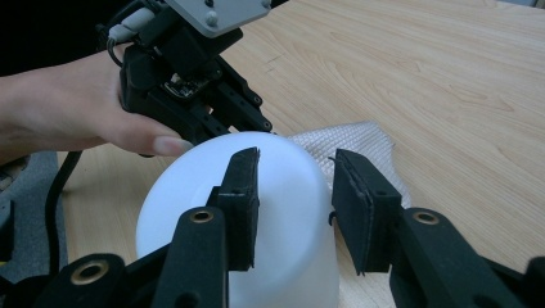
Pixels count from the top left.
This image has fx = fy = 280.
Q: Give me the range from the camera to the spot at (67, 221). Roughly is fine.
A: 289mm
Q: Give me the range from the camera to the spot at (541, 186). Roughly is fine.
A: 207mm
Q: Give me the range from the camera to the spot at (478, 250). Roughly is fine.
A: 188mm
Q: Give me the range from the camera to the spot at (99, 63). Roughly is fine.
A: 179mm
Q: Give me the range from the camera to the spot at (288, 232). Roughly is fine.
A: 87mm
